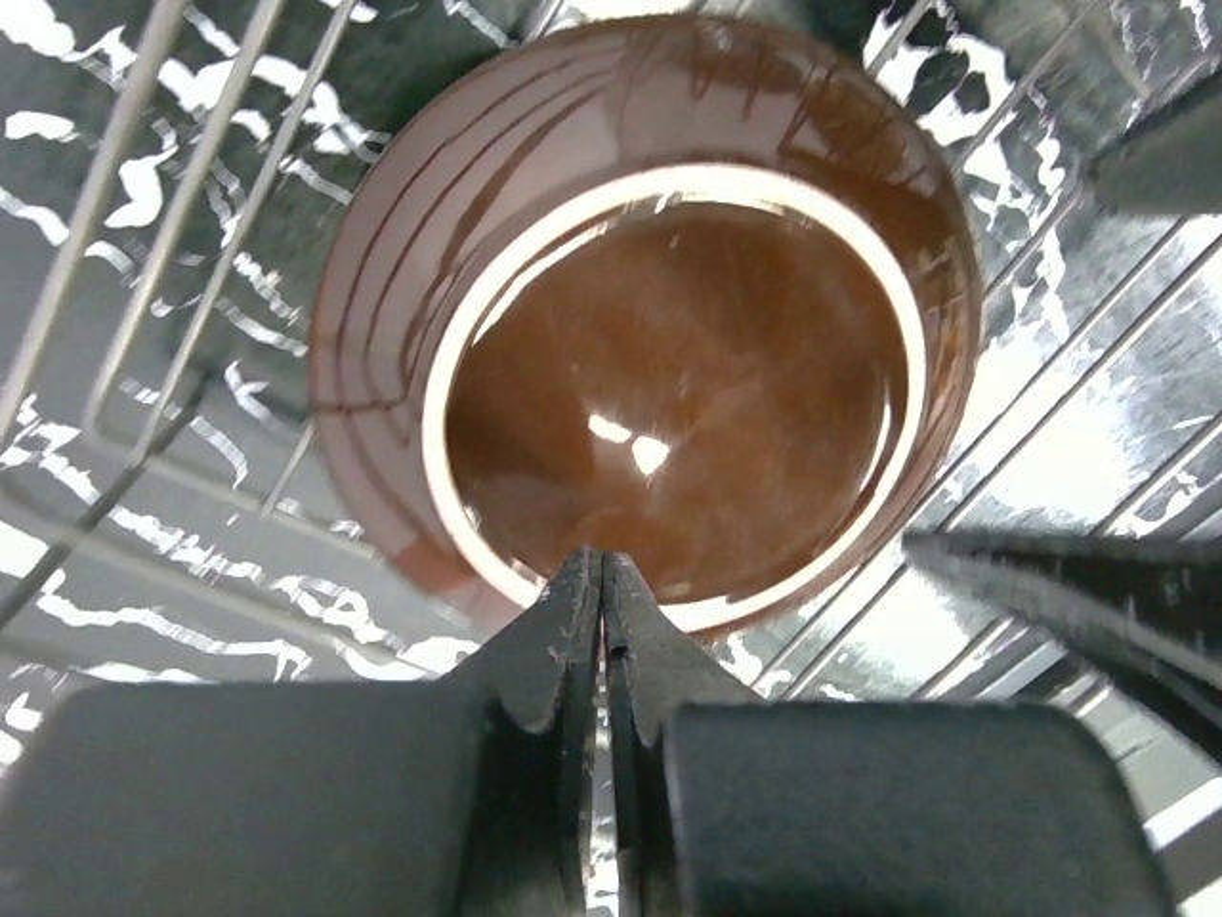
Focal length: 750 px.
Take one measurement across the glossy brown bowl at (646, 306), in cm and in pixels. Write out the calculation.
Real span ≈ 15.3 cm
Opposite edges: (316, 314), (979, 332)
Span in pixels = √((979 - 316)² + (332 - 314)²) = 663 px
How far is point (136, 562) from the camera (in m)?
0.21
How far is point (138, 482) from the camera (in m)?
0.20
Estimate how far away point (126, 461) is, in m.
0.19
